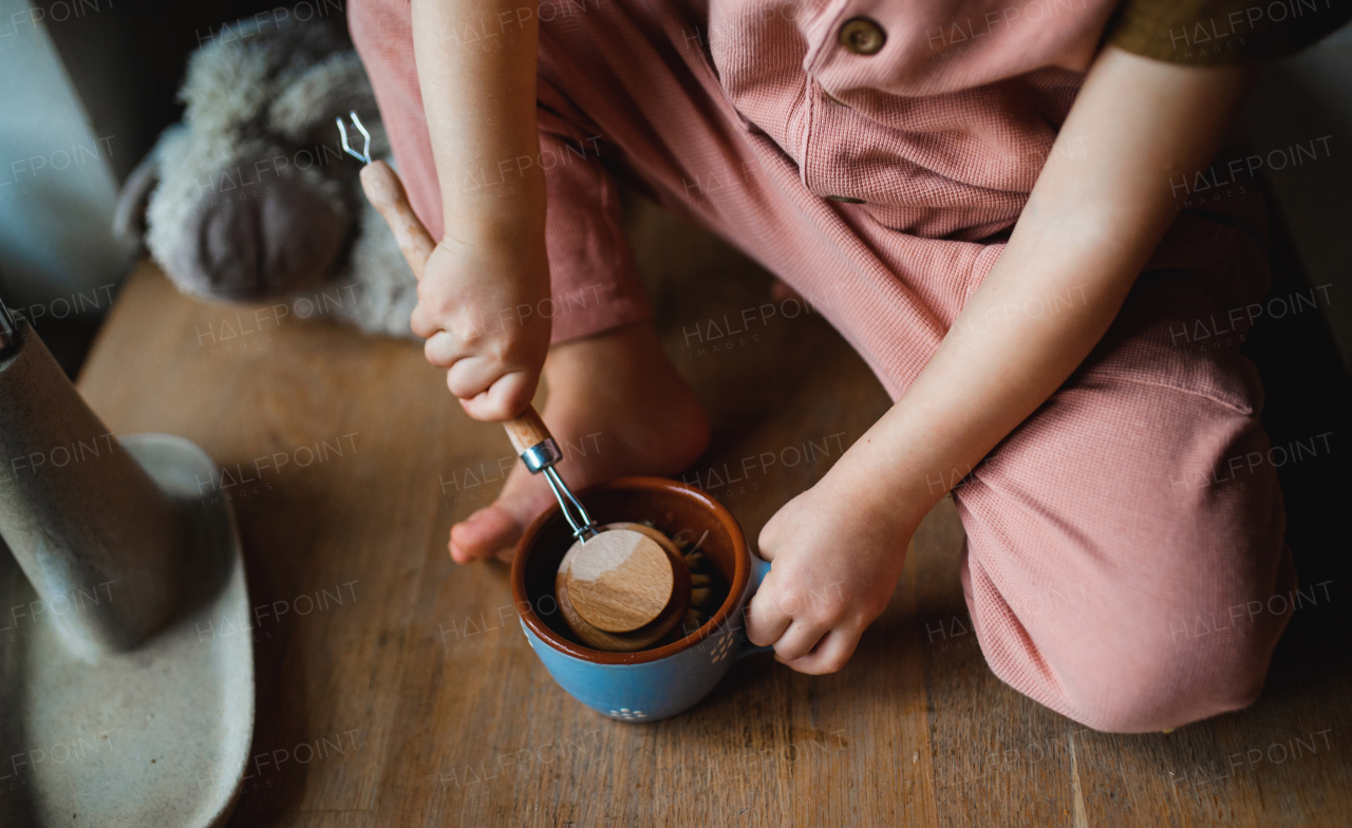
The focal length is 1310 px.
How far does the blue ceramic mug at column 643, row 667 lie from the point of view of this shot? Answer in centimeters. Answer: 51.4
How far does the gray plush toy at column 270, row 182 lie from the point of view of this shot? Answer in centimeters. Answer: 78.1
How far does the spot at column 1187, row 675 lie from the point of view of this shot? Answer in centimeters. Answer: 50.0
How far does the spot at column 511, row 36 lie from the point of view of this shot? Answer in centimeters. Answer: 55.0
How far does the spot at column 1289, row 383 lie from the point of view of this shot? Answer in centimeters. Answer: 66.9
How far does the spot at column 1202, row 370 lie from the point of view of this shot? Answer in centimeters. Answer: 52.3
